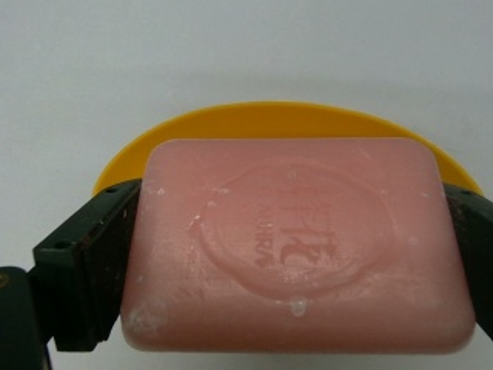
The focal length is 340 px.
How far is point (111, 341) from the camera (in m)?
0.155
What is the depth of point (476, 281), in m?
0.074
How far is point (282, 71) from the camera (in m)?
0.184
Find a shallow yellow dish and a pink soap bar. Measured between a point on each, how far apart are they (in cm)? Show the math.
Shallow yellow dish: pixel (265, 119), depth ≈ 12.0 cm
Pink soap bar: pixel (295, 258), depth ≈ 7.1 cm
Gap in the image plane ≈ 3.9 cm
Depth gap = 12.0 - 7.1 = 4.9 cm
Total distance = sqrt(gap in the image plane^2 + depth gap^2) = sqrt(3.9^2 + 4.9^2) = 6.3 cm
